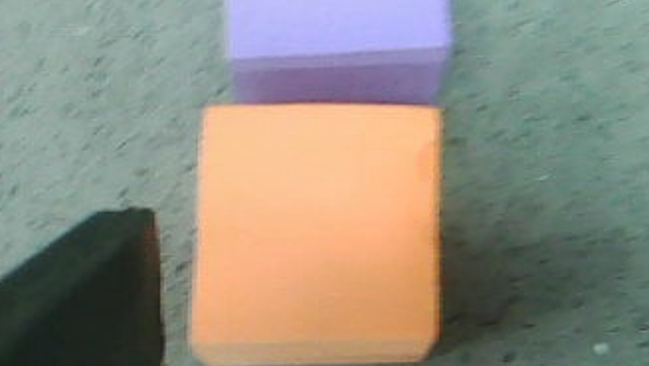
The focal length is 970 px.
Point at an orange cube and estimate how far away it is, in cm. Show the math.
Pixel: (319, 194)
Opposite edges: (198, 235), (438, 235)
Apparent size = 438 − 198 = 240 px
True size ≈ 5.9 cm
Depth = focal length × true size / apparent size = 970 × 5.9 / 240 = 23.8 cm
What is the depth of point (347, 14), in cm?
26.5
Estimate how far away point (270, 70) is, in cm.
26.1
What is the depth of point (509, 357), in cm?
29.3
